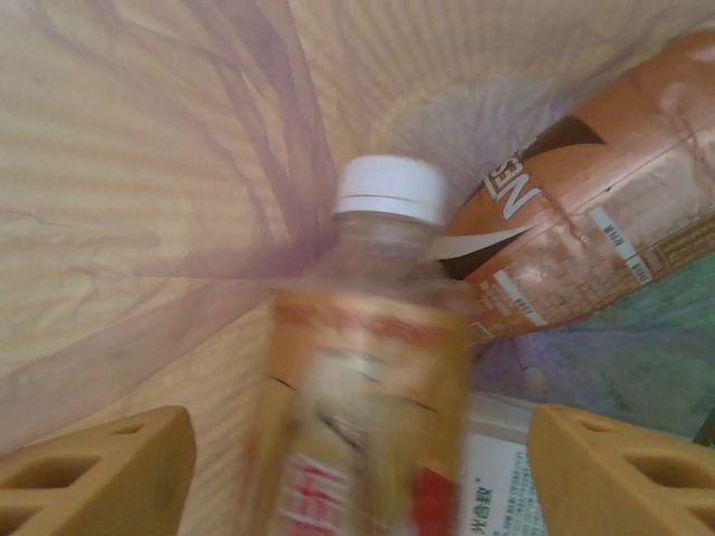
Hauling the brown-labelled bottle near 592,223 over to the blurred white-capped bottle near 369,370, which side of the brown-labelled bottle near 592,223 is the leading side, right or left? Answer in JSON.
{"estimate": "left"}
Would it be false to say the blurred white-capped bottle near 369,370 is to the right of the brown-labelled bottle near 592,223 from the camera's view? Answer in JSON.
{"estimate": "yes"}
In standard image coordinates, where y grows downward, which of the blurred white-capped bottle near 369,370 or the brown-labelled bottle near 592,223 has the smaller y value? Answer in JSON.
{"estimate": "the brown-labelled bottle"}
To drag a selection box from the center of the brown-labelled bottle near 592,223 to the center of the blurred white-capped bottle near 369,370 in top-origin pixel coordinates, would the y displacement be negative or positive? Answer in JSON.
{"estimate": "positive"}
